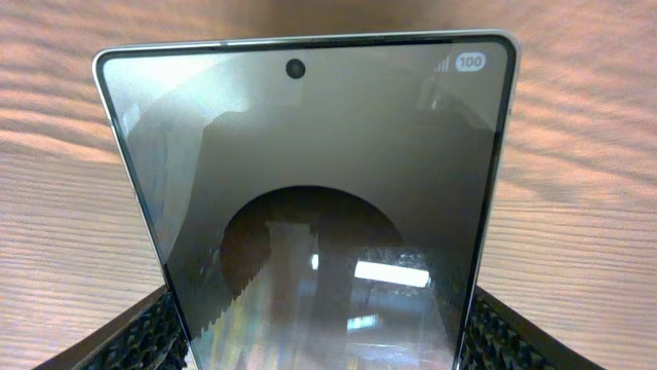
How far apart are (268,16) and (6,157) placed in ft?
0.504

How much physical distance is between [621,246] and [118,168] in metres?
0.279

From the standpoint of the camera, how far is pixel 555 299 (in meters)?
0.191

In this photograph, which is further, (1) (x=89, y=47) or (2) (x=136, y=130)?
(1) (x=89, y=47)

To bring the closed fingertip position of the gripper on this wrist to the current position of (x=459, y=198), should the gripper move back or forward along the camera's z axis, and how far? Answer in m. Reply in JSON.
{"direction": "back", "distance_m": 0.017}

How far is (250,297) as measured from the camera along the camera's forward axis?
0.093 metres

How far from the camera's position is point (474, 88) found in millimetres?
69

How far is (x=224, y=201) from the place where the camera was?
8.2 cm

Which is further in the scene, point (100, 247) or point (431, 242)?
point (100, 247)

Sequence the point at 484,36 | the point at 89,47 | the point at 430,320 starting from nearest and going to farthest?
the point at 484,36
the point at 430,320
the point at 89,47

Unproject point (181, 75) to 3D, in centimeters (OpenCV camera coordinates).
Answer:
(-3.3, -2.4, 7.2)

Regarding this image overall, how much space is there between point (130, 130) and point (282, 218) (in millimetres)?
41

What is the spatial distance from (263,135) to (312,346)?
0.213ft

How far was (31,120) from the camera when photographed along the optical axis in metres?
0.168

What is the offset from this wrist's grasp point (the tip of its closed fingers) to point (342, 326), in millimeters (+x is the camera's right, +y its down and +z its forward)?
(4, 7, 0)

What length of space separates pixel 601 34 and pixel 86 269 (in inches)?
11.73

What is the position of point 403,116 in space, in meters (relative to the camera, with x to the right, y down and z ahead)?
(0.016, -0.015, 0.072)

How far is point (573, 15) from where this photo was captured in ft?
0.539

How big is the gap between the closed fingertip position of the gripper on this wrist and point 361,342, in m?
0.016

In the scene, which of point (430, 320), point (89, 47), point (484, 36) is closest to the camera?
point (484, 36)

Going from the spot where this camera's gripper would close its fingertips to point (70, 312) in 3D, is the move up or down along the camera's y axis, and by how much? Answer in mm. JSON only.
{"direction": "down", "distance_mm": 39}

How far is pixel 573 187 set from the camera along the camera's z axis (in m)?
0.180

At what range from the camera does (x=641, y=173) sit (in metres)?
0.179

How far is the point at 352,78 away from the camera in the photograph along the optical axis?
0.070m

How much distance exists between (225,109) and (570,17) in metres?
0.181

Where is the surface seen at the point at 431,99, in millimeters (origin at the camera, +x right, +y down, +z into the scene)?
(21, -18, 71)

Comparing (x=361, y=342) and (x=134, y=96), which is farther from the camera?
(x=361, y=342)
